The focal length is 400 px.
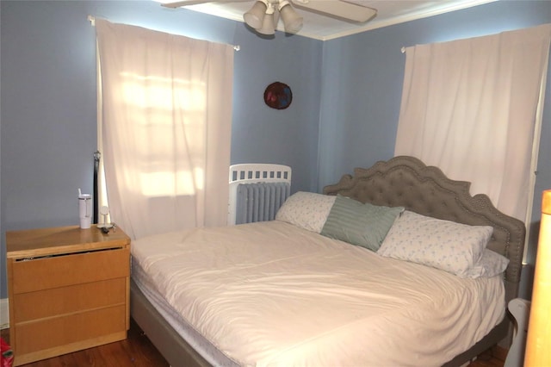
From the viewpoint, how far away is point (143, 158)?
2.97 m

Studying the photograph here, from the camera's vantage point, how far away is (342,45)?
3.77 metres

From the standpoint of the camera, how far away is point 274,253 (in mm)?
2572

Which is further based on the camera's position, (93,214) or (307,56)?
(307,56)

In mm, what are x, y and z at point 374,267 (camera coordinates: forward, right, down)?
(2393, 596, 503)

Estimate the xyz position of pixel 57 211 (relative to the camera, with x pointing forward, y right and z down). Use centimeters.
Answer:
(275, -150, 19)

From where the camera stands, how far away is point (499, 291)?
2.39m

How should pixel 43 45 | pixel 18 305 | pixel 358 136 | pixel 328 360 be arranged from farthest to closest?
pixel 358 136
pixel 43 45
pixel 18 305
pixel 328 360

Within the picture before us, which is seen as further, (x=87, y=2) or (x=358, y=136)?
(x=358, y=136)

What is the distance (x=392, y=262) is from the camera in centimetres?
249

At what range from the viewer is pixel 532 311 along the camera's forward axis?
578 millimetres

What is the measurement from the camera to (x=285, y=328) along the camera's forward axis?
1584 millimetres

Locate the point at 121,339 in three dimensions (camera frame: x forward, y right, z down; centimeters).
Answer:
(252, -97, 99)

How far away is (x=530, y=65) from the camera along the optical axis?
2.45 metres

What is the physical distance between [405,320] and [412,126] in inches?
69.5

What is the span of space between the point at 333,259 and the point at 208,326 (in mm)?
1040

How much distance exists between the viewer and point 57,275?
2.26 meters

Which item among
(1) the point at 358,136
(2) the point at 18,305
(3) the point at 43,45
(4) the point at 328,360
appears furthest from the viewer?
(1) the point at 358,136

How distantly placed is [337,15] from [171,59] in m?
1.33

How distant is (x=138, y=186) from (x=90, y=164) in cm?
35

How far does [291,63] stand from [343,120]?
732 millimetres

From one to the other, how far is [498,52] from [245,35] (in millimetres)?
1953
